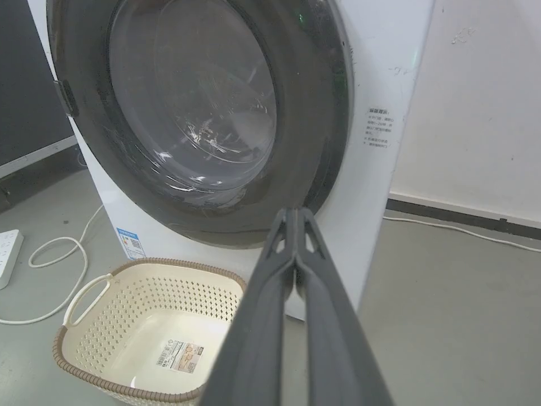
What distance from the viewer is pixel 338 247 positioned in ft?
1.440

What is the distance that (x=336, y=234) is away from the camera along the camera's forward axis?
1.400 feet

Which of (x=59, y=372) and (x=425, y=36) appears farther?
(x=59, y=372)

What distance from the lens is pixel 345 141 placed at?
295 mm

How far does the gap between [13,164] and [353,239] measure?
1196 millimetres

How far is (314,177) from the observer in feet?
1.105

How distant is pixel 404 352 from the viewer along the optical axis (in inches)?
21.80

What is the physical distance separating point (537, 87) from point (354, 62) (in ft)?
2.166

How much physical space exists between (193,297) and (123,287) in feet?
0.464

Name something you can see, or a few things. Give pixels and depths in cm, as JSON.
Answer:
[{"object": "door", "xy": [194, 101], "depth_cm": 46.4}]

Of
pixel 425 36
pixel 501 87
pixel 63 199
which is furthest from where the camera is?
pixel 63 199

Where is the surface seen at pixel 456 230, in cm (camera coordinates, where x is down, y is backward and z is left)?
(8.8, -84.2, -59.9)

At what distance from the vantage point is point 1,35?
0.866m

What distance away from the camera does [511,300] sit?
629 millimetres

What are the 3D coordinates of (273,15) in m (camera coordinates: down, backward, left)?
(-0.193, -0.279, -0.003)

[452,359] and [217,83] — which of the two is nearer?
[217,83]

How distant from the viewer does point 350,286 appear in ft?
1.553

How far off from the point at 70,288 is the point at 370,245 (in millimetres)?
756
